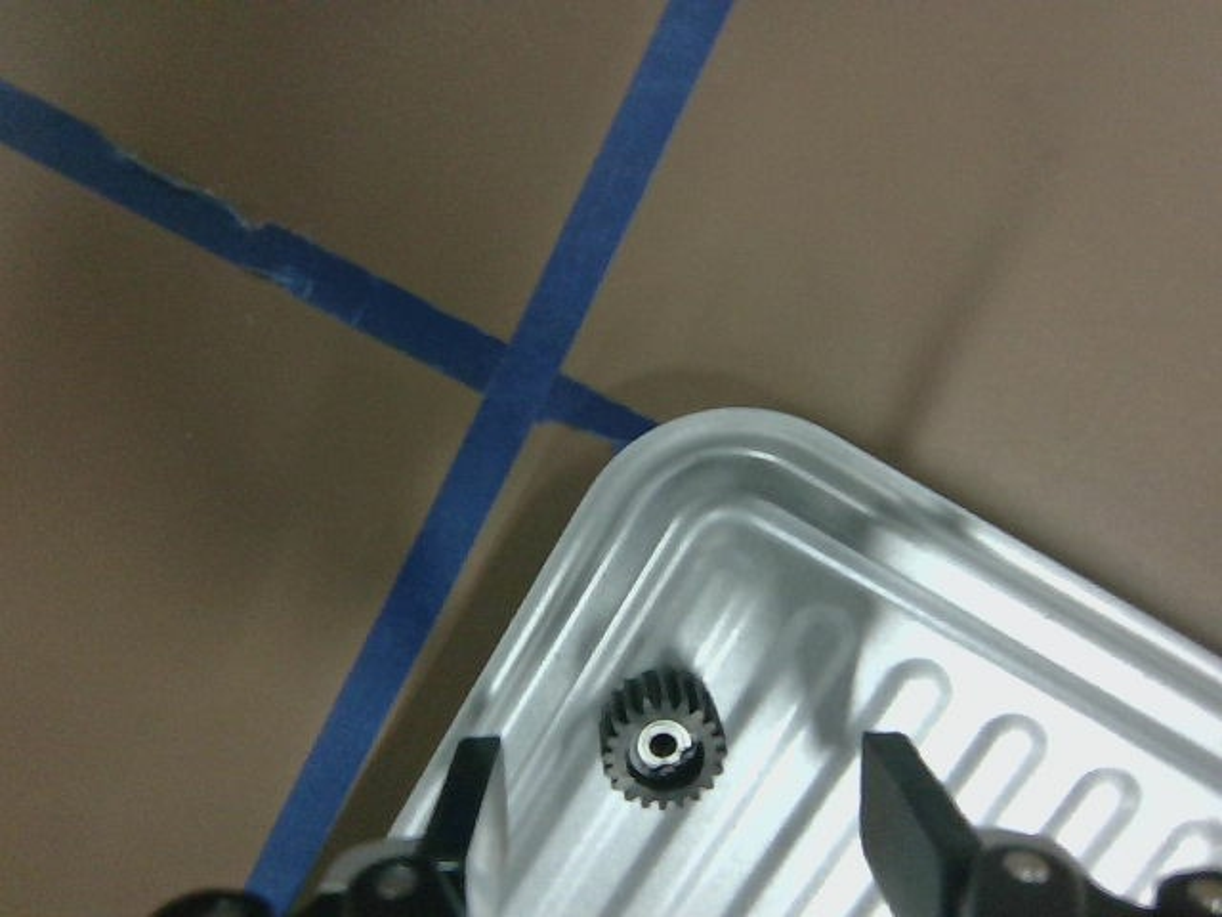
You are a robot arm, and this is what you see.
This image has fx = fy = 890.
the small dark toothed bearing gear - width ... 21 mm
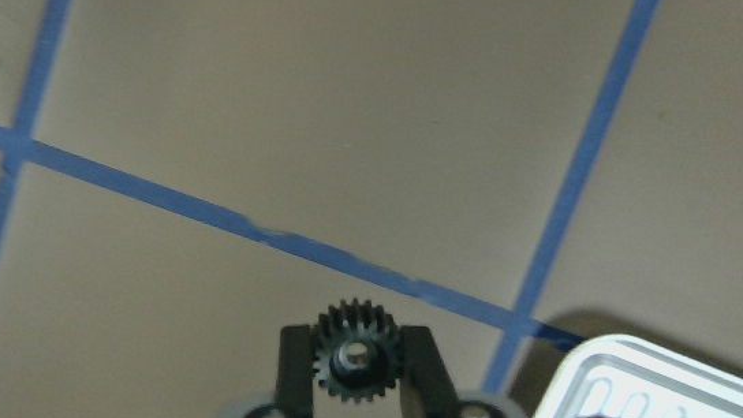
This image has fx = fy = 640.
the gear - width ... 19 mm
